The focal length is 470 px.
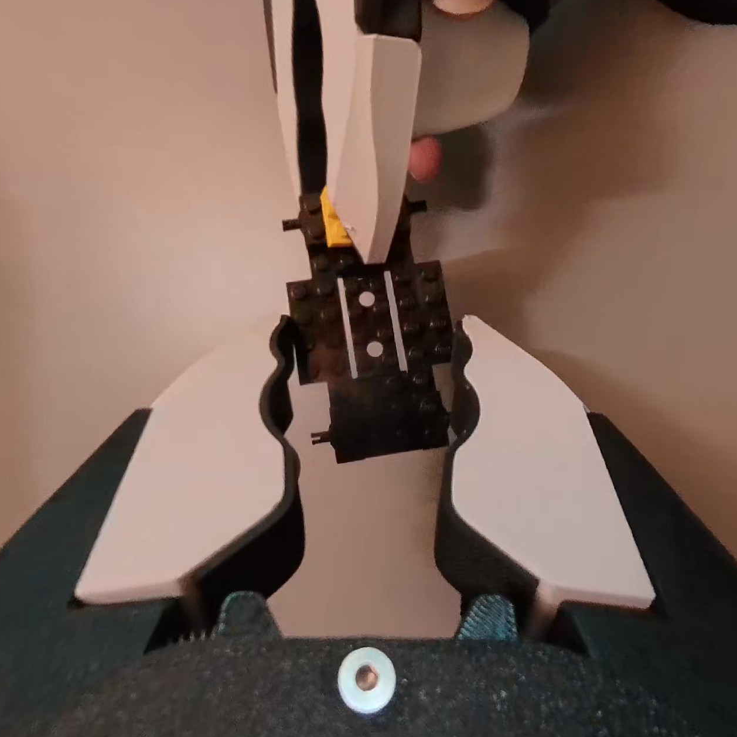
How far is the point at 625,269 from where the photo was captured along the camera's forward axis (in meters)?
0.185

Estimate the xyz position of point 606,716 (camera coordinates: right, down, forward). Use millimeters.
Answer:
(24, 34, 47)

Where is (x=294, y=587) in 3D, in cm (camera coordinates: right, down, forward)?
(-3.3, 9.8, 21.7)

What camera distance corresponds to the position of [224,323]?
22.5cm

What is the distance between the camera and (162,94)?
23.1 centimetres

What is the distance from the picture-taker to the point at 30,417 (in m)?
0.250

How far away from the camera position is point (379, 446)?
0.466 feet

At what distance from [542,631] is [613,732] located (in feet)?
0.063

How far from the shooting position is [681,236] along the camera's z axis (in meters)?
0.180

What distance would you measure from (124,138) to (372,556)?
0.236 m

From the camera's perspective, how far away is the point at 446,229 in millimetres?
201

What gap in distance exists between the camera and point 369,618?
8.25 inches

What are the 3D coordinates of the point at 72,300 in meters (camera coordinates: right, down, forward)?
(-0.152, -0.036, 0.244)

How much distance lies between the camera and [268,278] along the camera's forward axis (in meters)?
0.219
